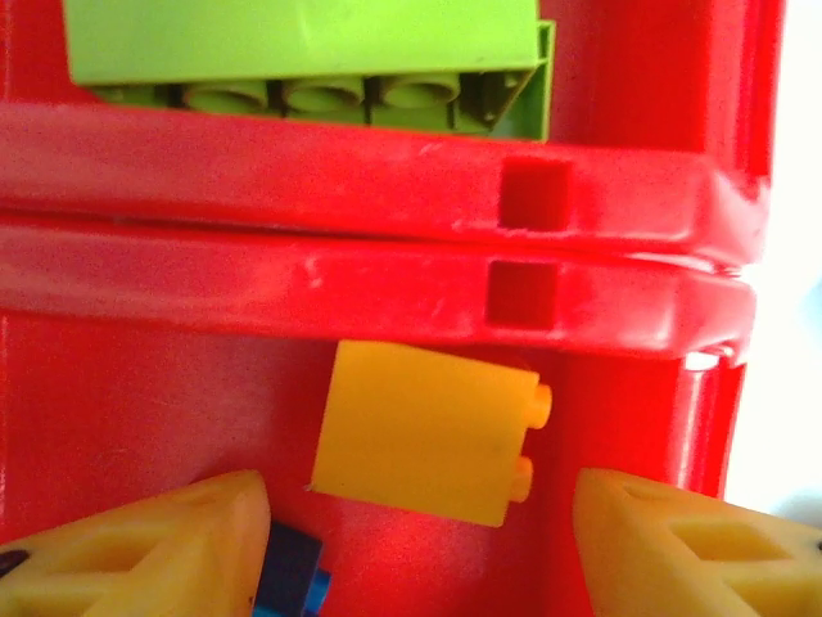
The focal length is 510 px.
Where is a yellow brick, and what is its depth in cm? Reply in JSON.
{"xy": [430, 431], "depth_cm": 8.4}
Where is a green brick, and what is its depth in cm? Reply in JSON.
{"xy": [310, 53], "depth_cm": 6.6}
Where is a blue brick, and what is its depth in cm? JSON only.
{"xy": [293, 576], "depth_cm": 11.8}
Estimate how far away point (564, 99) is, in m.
0.12
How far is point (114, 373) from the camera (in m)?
0.12
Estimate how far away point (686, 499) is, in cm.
7.6
